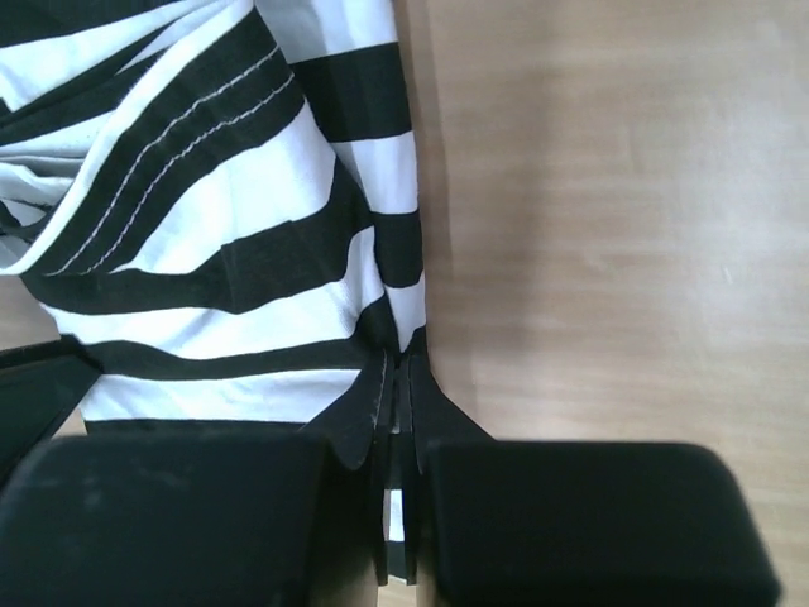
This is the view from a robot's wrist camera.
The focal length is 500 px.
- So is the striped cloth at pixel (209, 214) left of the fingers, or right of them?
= left
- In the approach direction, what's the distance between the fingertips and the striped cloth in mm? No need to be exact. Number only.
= 29
